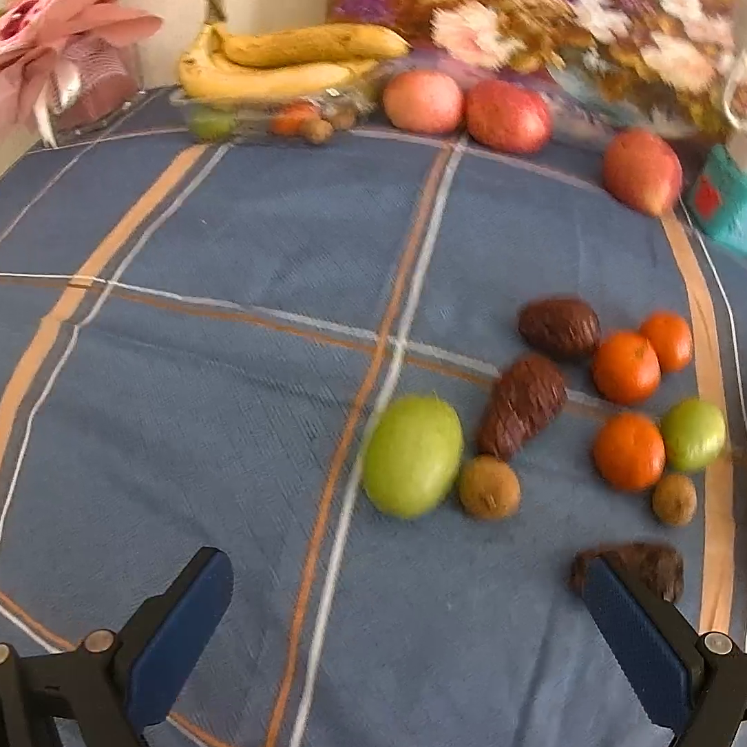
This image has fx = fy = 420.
Jaw opening for the large green fruit seen at (413, 456) in centimetres? Format: JSON
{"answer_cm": 3.7}

For the log: distance between the smaller green fruit seen at (694, 434) and the blue checked tablecloth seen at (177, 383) in centimetres? Format: JSON
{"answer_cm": 25.8}

